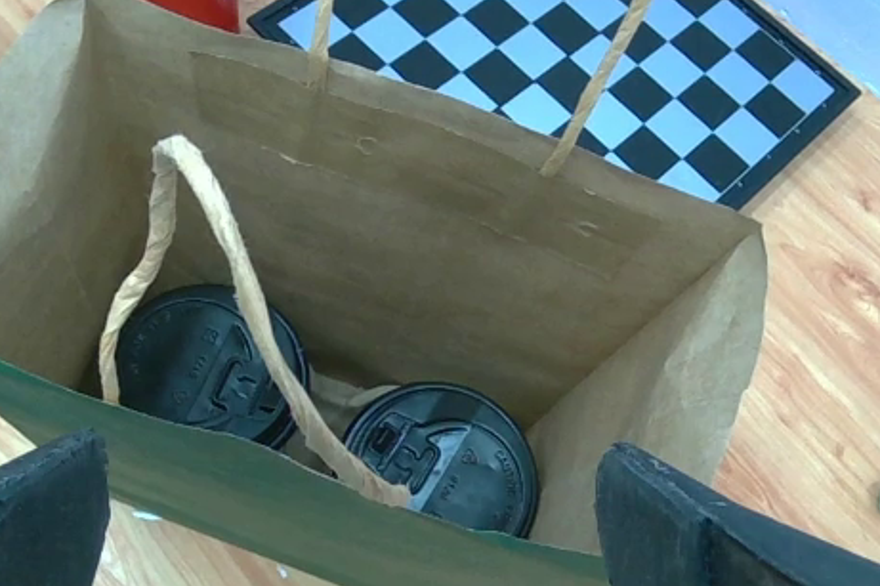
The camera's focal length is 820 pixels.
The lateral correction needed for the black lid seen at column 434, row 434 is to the right.
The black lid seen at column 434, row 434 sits 355 millimetres from the camera.
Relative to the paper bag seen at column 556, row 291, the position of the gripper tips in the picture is lower.
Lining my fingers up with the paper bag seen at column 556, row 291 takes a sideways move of 70 millimetres right.
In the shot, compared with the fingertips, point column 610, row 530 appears lower.
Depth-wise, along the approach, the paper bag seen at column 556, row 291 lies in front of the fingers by 132 millimetres.
